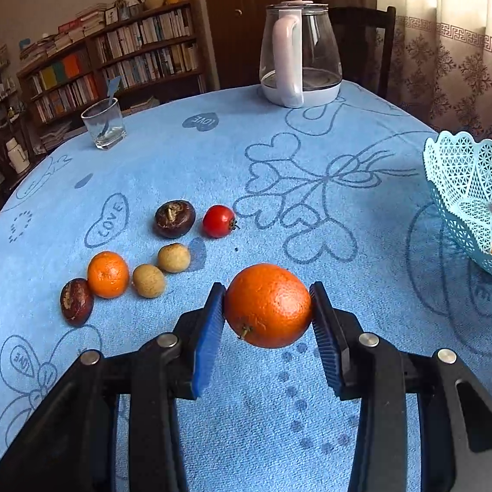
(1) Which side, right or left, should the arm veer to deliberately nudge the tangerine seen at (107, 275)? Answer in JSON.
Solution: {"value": "left"}
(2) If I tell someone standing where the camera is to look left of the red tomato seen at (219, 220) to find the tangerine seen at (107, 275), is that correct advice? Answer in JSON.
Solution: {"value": "yes"}
